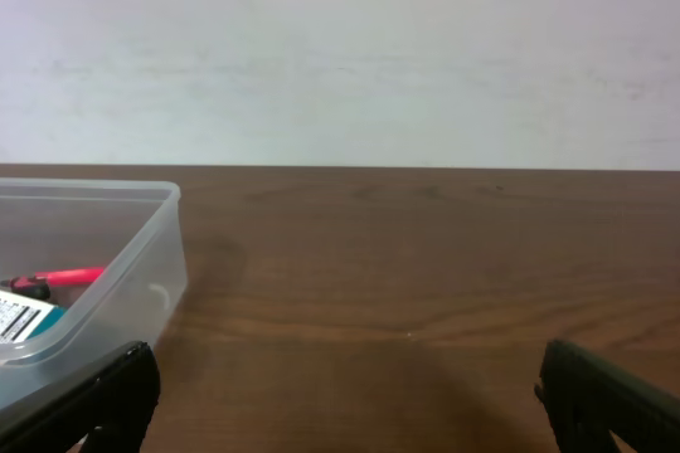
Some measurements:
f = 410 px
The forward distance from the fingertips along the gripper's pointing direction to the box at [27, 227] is 0.264 metres.
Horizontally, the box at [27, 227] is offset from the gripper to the left.
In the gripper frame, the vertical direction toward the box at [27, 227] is down.
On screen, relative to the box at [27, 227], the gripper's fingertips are lower.
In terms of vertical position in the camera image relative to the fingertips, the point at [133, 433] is further down.
